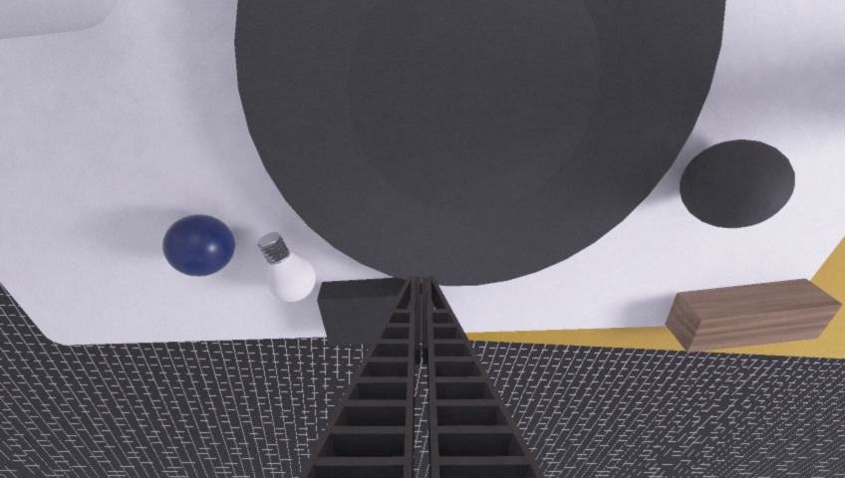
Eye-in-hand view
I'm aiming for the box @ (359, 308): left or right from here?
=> left
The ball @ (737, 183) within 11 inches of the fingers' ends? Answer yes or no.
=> yes
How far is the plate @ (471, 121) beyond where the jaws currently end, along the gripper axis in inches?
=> 5.3
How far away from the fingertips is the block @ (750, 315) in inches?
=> 12.7
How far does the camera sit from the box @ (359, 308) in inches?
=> 11.4
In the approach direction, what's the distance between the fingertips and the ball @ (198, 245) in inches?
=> 3.7
